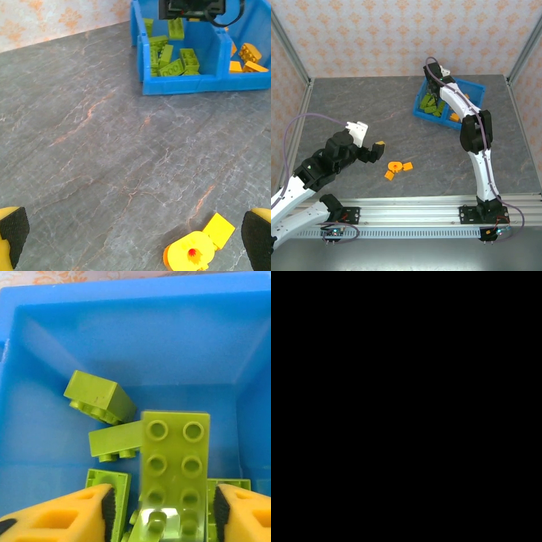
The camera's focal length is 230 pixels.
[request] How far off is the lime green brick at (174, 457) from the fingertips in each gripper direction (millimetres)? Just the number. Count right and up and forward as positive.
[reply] 4, 14, 7
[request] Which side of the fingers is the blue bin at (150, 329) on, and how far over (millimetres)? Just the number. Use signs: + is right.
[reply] -8
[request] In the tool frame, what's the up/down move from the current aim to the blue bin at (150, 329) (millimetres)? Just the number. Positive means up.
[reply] 56
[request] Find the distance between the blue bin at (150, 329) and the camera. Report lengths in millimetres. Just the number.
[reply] 129
